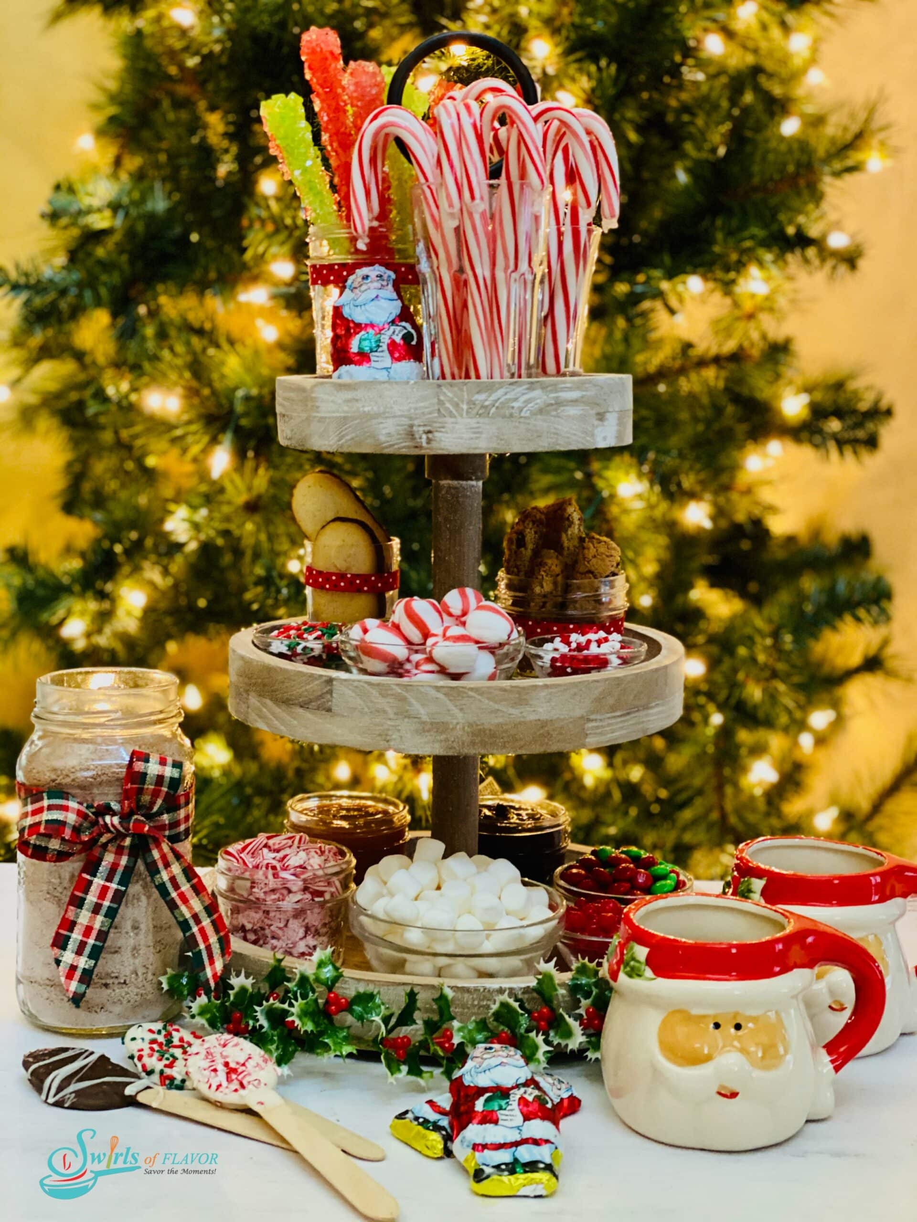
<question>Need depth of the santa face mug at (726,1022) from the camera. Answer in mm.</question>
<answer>891</answer>
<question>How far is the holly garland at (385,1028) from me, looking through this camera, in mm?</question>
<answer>978</answer>
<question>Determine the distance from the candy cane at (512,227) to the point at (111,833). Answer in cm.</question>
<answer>34.4</answer>
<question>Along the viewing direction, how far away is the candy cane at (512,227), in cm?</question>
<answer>100.9</answer>
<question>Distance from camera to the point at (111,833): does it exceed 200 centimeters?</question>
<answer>no</answer>
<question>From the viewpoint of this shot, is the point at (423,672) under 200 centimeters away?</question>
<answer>yes</answer>
